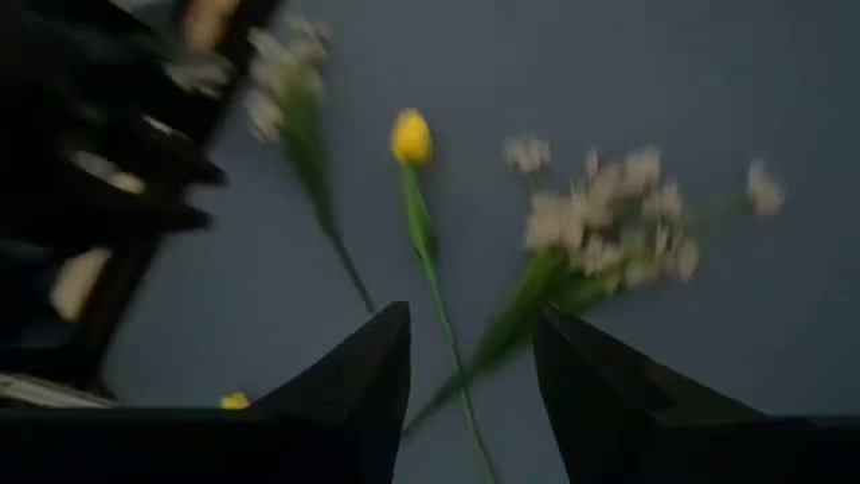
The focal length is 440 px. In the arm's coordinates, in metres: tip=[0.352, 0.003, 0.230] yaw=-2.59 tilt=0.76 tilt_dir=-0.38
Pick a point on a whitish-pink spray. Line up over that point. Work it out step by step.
Whitish-pink spray: at (605, 229)
Going straight down, the gripper lands at: (612, 336)
Error right in the picture: about 0.004 m
Error up in the picture: about 0.071 m
Picture right, in the arm's axes = (cos(yaw), sin(yaw)) = (cos(-2.59), sin(-2.59)) = (-0.852, -0.524)
Picture up, in the arm's axes = (-sin(yaw), cos(yaw)) = (0.524, -0.852)
Move = error right * picture right + error up * picture up = 0.004 * (-0.852, -0.524) + 0.071 * (0.524, -0.852) = (0.034, -0.063) m
Goal = tip + move = (0.352, 0.003) + (0.034, -0.063) = (0.386, -0.060) m
Distance to move = sqrt(0.034^2 + (-0.063)^2) = 0.072 m
Lined up before the move (within 0.02 m)? 0.072 >= 0.02, so no
